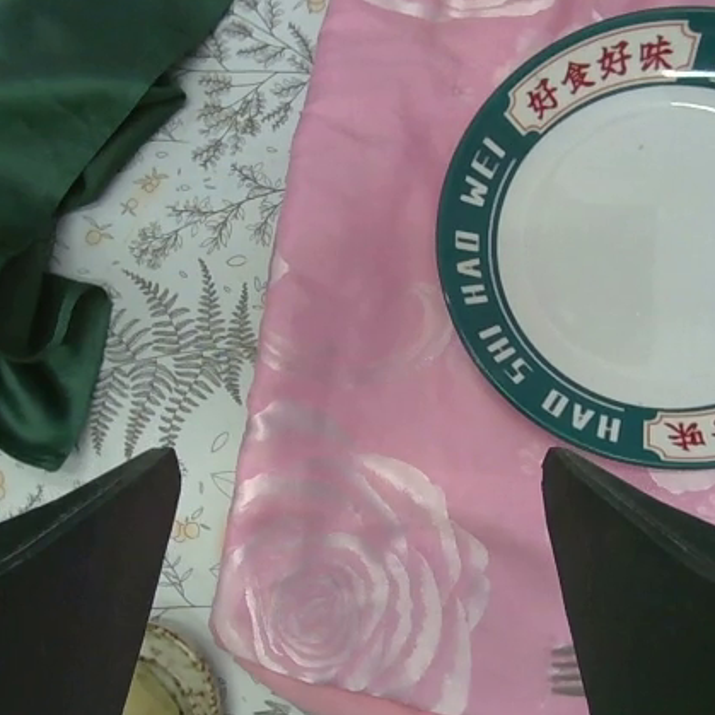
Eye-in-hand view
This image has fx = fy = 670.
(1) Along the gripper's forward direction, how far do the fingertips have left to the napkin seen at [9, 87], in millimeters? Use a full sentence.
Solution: The remaining forward travel before the fingers are even with the napkin seen at [9, 87] is 234 millimeters.
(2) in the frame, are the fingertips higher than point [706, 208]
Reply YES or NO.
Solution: NO.
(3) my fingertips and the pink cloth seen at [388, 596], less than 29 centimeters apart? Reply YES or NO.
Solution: YES
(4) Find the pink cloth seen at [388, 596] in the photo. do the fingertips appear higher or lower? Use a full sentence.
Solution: The fingertips are higher in the photo.
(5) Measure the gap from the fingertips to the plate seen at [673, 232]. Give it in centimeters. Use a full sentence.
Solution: The gap between the jaw tips and the plate seen at [673, 232] is about 21.6 centimeters.
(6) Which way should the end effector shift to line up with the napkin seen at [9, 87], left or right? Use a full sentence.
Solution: To grasp the napkin seen at [9, 87], the jaws have to slide left.
